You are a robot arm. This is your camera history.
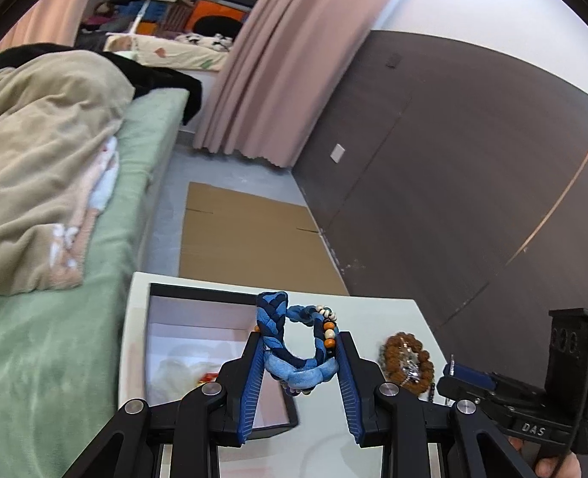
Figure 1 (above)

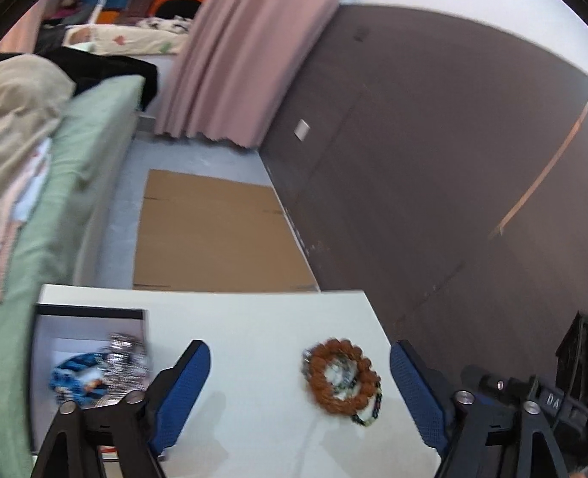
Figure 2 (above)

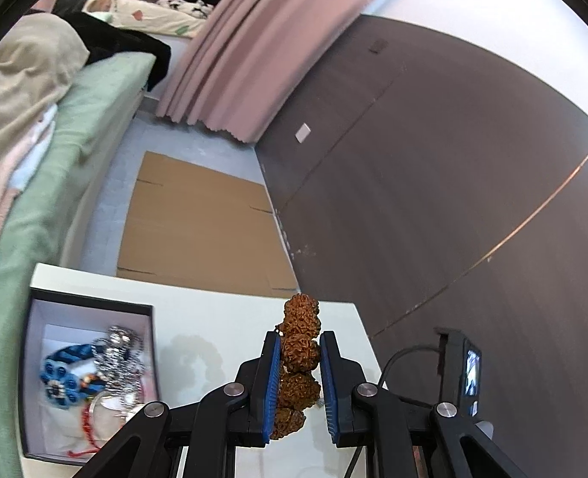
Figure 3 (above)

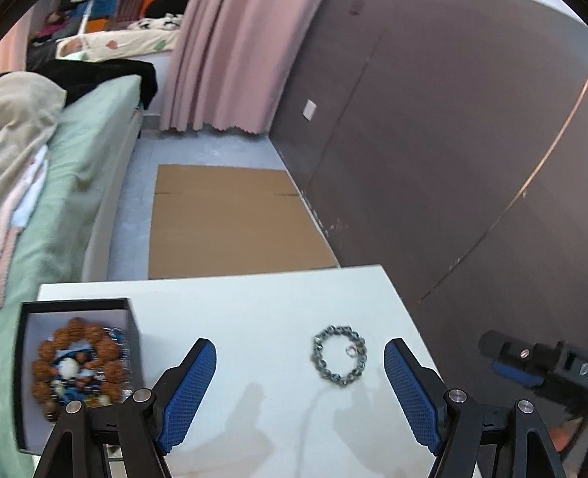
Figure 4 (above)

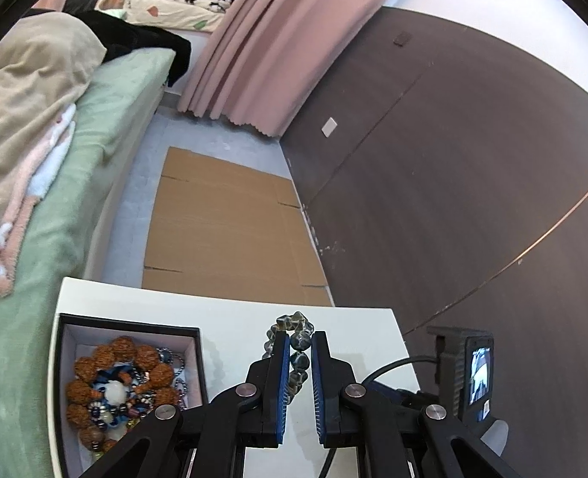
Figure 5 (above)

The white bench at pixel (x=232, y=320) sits 10in from the camera.
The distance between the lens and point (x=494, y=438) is 4in.
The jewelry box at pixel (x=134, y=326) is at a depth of 6in.
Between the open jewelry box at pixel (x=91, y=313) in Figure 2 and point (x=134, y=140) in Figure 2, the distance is 58in.
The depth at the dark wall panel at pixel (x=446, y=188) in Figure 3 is 26in.
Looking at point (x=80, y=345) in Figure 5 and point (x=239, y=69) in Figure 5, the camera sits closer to point (x=80, y=345) in Figure 5.
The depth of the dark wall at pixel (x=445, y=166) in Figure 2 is 25in.
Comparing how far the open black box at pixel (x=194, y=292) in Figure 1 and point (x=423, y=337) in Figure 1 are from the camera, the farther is point (x=423, y=337) in Figure 1.
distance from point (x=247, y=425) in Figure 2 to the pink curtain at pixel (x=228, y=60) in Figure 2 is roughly 61in
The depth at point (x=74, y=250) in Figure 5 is 9in.
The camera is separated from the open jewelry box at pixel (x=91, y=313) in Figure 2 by 6in.
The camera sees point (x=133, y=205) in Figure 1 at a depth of 14in.
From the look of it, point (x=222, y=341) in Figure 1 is 9in from the camera.
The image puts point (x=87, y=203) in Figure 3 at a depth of 18in.
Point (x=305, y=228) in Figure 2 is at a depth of 46in.
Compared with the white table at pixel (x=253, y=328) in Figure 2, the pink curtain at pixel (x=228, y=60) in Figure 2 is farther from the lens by 35in.
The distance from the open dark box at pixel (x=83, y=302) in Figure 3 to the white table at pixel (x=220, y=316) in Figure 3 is 6in.
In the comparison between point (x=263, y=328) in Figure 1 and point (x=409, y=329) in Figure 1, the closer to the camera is point (x=263, y=328) in Figure 1.
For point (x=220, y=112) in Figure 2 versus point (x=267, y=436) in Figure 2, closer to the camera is point (x=267, y=436) in Figure 2.
